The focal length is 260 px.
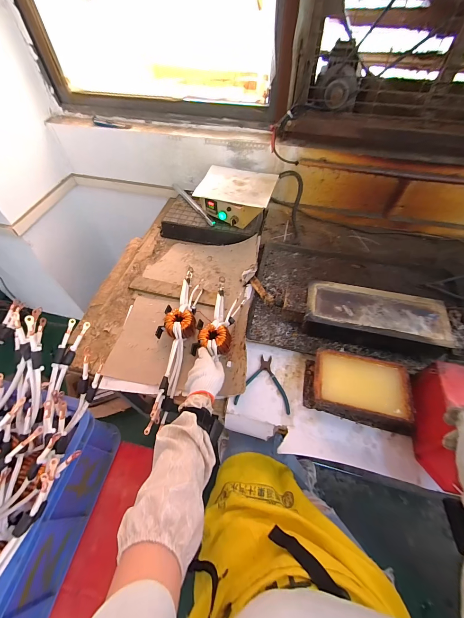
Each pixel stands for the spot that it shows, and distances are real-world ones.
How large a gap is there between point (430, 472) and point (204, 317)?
0.615 m

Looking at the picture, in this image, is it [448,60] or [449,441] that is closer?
[449,441]

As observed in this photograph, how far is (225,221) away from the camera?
945 millimetres

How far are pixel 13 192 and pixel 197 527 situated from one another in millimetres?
1286

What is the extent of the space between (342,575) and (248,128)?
1196 mm

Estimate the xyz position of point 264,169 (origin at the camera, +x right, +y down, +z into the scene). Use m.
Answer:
(0.120, -0.510, 0.961)

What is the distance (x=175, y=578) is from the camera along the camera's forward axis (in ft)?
0.900

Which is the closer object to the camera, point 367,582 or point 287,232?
point 367,582

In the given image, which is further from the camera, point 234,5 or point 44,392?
point 234,5

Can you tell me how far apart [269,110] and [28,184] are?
3.230ft

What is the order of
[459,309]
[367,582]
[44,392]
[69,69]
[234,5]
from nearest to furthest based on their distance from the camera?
[367,582]
[44,392]
[459,309]
[234,5]
[69,69]

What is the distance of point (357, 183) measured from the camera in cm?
95.4

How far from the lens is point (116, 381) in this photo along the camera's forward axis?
69.1 centimetres

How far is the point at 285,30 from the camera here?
0.720 metres

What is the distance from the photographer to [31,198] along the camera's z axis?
42.74 inches

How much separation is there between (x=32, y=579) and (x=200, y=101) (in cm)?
131.6

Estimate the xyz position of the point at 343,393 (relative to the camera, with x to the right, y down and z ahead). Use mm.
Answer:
(250, 190, 593)

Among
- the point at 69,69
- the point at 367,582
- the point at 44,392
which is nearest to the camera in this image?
the point at 367,582

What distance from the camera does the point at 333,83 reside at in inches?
31.16

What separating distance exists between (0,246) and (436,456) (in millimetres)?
1677

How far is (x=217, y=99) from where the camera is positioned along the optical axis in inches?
36.35

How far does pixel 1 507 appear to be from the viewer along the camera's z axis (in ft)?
1.427

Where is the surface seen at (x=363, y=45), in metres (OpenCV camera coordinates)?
(0.502, -1.009, 1.007)
